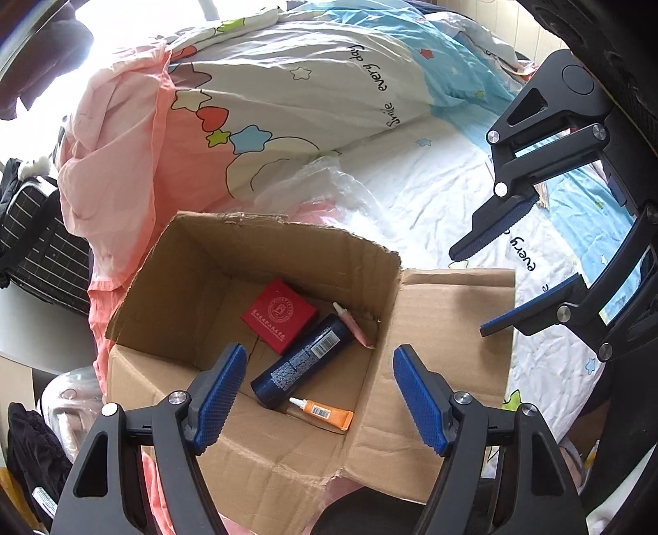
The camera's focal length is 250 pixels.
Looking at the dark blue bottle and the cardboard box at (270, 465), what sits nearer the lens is the cardboard box.
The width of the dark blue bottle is 1.5 inches.
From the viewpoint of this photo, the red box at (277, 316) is 11.6 inches away.
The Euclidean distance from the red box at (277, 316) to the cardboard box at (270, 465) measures 7.2 inches.
